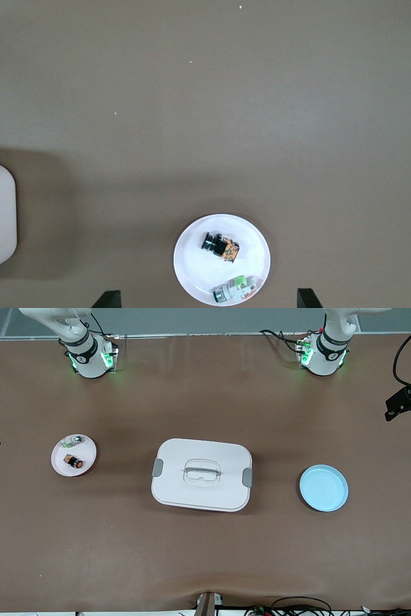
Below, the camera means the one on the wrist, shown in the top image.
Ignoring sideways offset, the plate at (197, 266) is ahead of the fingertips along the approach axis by 40.9 cm.
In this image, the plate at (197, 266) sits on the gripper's left.
